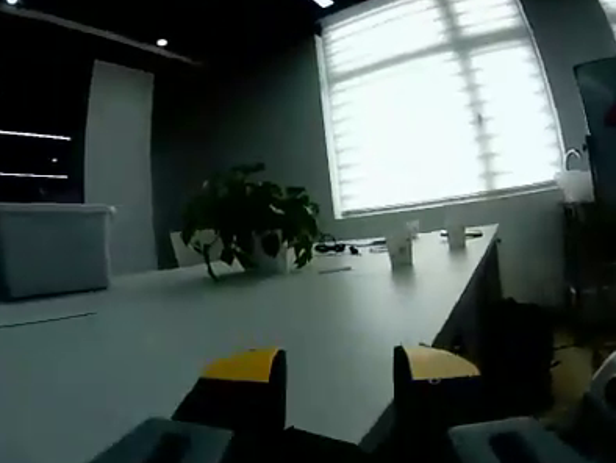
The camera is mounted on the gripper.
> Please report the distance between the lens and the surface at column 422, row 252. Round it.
96 centimetres
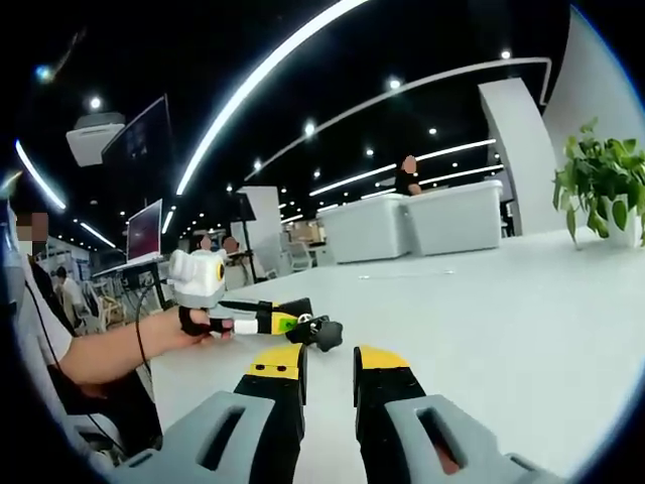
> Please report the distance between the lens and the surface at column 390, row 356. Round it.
8 centimetres
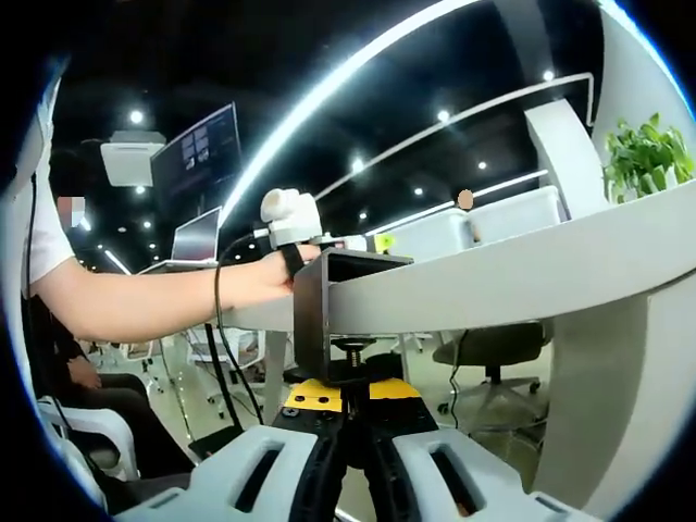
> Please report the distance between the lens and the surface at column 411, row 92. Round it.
224 centimetres
